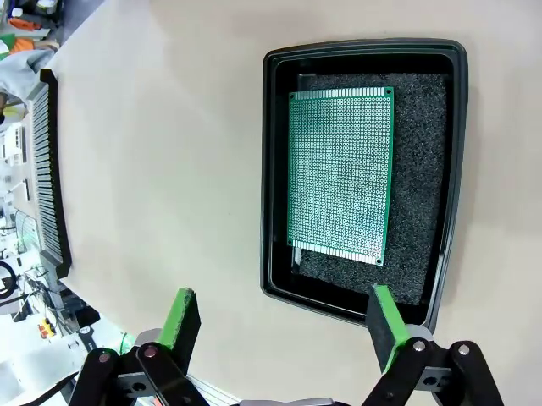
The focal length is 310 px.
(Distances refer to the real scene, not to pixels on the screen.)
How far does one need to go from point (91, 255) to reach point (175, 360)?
0.520 metres

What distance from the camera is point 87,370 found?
0.264 feet

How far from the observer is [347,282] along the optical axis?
221mm

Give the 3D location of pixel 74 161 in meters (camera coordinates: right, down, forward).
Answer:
(-0.377, -0.093, 0.491)

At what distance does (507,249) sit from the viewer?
157mm

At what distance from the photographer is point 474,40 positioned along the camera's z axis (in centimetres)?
14.3

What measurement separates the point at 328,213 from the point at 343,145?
50 millimetres

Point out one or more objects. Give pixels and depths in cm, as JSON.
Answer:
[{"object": "PCB", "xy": [340, 172], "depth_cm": 20.9}]

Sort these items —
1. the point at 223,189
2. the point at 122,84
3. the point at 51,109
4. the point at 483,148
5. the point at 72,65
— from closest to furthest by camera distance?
the point at 483,148 → the point at 223,189 → the point at 122,84 → the point at 72,65 → the point at 51,109

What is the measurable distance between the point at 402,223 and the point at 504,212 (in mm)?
71

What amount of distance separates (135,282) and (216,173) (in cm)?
25.1

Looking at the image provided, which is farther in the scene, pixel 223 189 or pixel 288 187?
pixel 223 189

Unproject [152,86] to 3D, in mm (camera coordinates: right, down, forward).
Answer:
(-141, -146, 320)

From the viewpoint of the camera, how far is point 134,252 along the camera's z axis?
0.406 m

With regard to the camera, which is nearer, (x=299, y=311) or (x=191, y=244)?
(x=299, y=311)

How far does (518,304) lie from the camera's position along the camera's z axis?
6.10 inches

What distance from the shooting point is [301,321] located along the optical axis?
262 millimetres

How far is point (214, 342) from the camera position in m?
0.341
